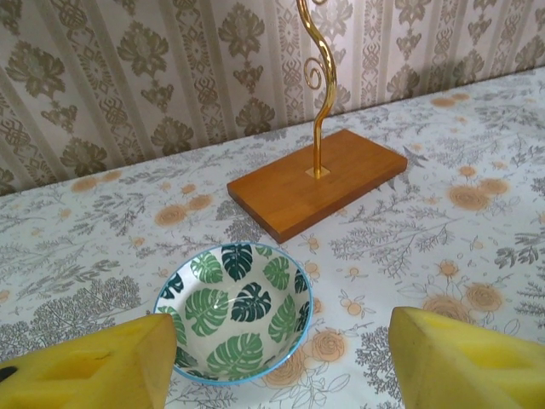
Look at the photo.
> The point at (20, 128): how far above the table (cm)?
8.9
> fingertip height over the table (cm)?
18.5
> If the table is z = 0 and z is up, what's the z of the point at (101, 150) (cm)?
2.9
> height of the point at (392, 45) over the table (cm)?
9.5
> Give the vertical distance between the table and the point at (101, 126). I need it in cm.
6.6
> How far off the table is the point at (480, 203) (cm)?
0.0
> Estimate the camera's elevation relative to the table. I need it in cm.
27.2
